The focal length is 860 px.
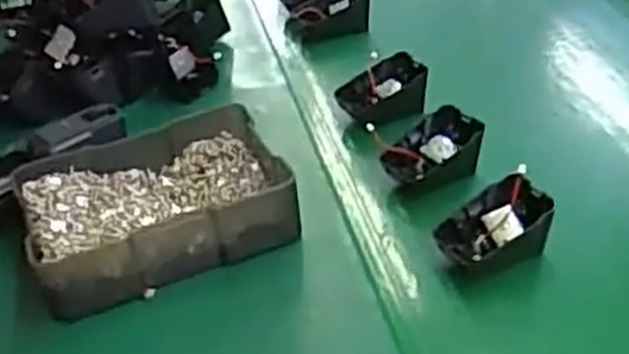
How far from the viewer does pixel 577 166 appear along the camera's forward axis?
1442 millimetres

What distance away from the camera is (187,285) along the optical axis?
526mm

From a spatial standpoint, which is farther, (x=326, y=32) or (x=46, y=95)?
(x=326, y=32)

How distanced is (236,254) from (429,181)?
5.72 inches

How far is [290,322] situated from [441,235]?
10.7cm

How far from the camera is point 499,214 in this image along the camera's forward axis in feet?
1.731

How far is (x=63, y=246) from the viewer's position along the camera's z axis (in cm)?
51.5

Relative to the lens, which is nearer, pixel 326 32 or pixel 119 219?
pixel 119 219

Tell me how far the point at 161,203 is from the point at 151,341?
113 mm

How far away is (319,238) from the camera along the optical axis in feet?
1.774

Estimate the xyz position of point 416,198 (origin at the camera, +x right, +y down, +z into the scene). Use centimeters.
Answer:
(7.0, 1.5, 59.4)

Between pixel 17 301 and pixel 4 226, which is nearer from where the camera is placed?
pixel 17 301

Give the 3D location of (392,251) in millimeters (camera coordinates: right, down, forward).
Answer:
(53, 50, 584)

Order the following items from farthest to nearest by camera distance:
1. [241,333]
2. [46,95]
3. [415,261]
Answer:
[46,95], [415,261], [241,333]

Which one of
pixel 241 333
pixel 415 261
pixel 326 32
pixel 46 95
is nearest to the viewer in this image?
pixel 241 333

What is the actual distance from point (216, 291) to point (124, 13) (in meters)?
0.291

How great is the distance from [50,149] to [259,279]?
0.178m

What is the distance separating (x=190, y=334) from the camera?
501 mm

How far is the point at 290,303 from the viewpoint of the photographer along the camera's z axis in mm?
506

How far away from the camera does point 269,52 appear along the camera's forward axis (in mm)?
804

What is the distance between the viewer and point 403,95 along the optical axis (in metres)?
0.659

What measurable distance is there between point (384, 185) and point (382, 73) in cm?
11.3

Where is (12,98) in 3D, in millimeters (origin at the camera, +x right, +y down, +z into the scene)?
(-242, -63, 698)
